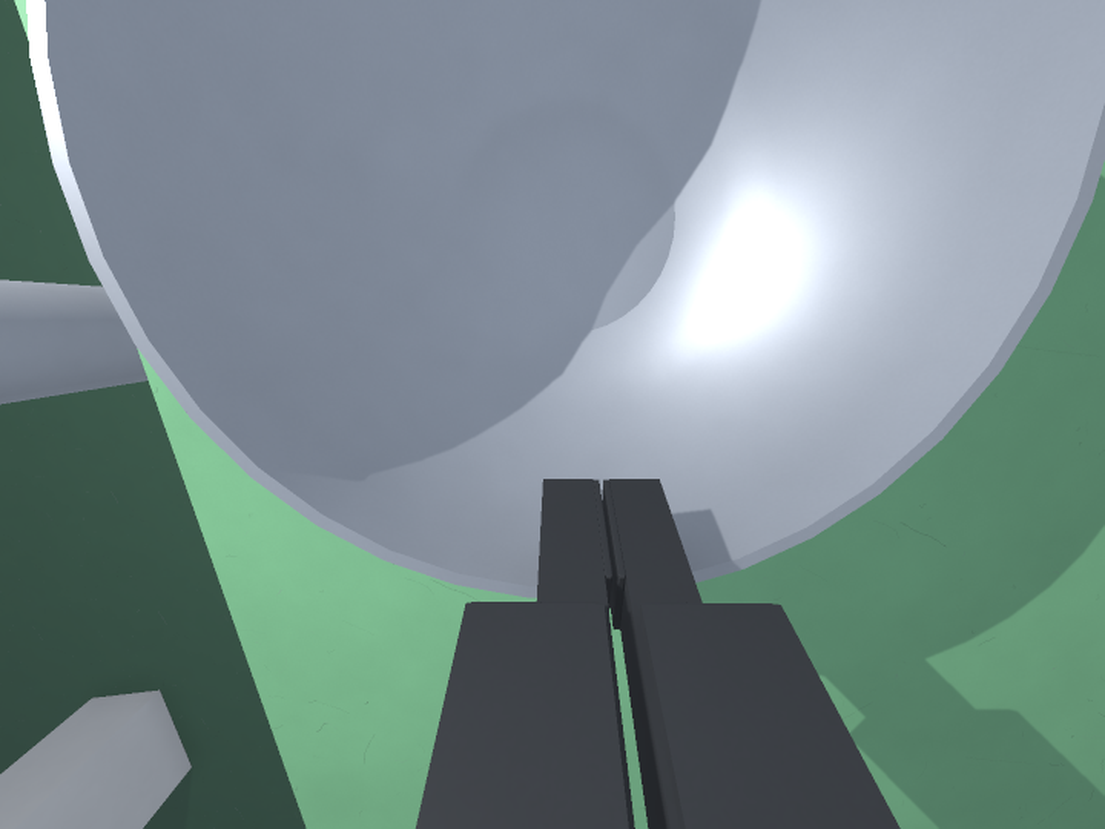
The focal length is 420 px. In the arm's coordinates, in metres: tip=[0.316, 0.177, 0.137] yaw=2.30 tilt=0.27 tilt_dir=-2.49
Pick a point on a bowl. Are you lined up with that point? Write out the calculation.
Bowl: pixel (573, 244)
Going straight down, the gripper lands at: (586, 453)
Offset right in the picture ~ -0.004 m
Offset up in the picture ~ 0.069 m
Picture right, in the arm's axes = (cos(yaw), sin(yaw)) = (cos(2.30), sin(2.30)) = (-0.666, 0.746)
Picture up, in the arm's axes = (-sin(yaw), cos(yaw)) = (-0.746, -0.666)
Move = offset right * picture right + offset up * picture up = -0.004 * (-0.666, 0.746) + 0.069 * (-0.746, -0.666) = (-0.049, -0.049) m
Target = tip + move = (0.316, 0.177) + (-0.049, -0.049) = (0.267, 0.128) m
Length of the move = sqrt((-0.049)**2 + (-0.049)**2) = 0.069 m
Lined up (within 0.02 m)? 0.069 >= 0.02, so no
